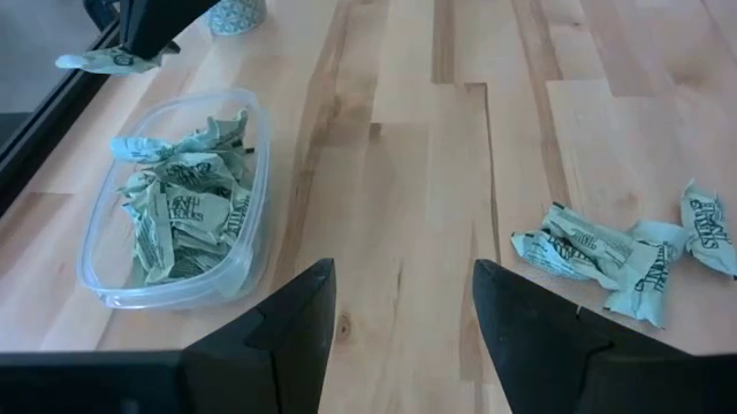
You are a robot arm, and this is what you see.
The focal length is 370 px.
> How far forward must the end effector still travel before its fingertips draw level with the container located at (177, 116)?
0.228 m
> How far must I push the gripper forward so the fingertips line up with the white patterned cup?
0.306 m
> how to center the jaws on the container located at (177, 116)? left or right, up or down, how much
0.176 m to the left and 0.023 m up
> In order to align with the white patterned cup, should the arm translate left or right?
left
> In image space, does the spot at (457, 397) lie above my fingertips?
no
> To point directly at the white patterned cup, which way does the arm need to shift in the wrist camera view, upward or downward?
up
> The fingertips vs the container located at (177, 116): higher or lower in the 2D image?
lower
